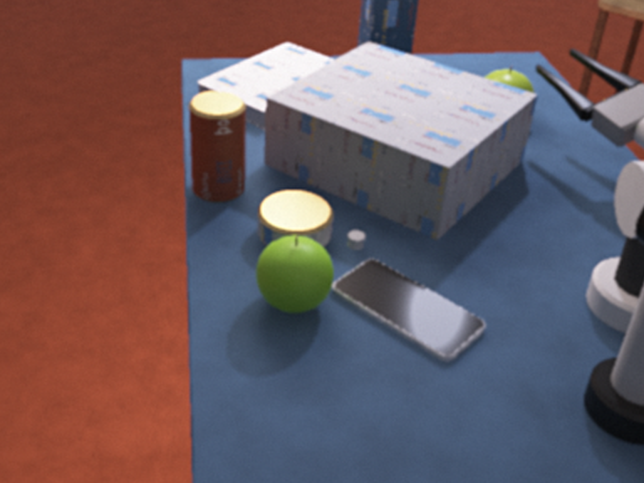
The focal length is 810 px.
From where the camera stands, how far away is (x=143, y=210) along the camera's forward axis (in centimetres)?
219.4

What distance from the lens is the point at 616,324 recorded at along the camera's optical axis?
0.830 metres

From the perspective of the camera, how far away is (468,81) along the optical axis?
1062 millimetres

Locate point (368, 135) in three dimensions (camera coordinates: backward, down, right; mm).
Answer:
(-932, -123, 53)

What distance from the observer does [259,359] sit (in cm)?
77.0

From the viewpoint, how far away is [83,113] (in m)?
2.619

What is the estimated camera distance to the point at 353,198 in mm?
989

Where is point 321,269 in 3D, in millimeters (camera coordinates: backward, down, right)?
(-791, 27, -1)

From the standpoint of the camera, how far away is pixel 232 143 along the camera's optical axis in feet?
3.048

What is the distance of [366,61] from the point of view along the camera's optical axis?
1.098 meters

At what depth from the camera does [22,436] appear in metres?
1.561

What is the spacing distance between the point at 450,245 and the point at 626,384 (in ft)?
0.908

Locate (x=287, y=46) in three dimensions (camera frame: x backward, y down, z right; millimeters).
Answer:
(-1298, -317, -56)
